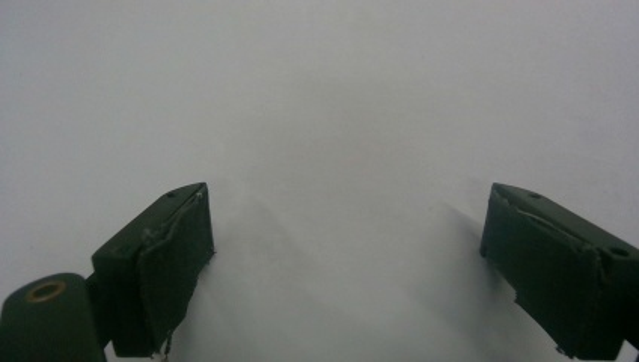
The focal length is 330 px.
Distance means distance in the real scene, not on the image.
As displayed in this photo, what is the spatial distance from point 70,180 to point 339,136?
0.11 meters

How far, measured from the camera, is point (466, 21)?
0.17m

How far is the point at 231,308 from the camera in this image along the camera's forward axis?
4.28 inches

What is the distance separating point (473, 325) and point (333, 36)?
0.457ft

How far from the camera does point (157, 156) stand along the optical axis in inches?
5.34

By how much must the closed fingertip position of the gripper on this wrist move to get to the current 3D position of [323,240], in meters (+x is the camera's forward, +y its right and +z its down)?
(0.009, -0.007, 0.016)

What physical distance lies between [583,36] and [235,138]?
0.18 metres

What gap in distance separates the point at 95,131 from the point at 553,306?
16.8 centimetres

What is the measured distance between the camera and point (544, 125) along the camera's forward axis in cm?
14.3

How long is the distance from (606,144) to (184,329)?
0.601 ft

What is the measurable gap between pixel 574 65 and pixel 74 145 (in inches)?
9.08

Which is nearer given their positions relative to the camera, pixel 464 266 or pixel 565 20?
pixel 464 266

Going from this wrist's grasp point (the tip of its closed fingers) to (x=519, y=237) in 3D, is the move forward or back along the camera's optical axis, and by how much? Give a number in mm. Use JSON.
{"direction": "back", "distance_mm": 36}

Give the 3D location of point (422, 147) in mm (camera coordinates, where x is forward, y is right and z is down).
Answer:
(135, 43, -14)

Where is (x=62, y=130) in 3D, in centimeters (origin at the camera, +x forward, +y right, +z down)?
(14.0, -11.0, -2.2)

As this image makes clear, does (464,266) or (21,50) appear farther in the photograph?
(21,50)

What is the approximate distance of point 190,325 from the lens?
0.358 feet

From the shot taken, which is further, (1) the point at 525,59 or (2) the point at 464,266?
(1) the point at 525,59

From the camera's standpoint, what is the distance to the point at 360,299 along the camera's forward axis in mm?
112

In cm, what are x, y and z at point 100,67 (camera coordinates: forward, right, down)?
(15.5, -10.4, -5.4)

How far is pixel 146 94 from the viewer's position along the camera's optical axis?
0.488ft

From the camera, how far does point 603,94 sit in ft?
0.49

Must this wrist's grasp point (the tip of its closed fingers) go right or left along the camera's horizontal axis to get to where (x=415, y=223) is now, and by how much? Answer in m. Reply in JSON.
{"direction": "right", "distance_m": 0.027}

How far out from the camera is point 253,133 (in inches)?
5.53

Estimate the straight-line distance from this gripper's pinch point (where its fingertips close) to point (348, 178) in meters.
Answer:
0.02
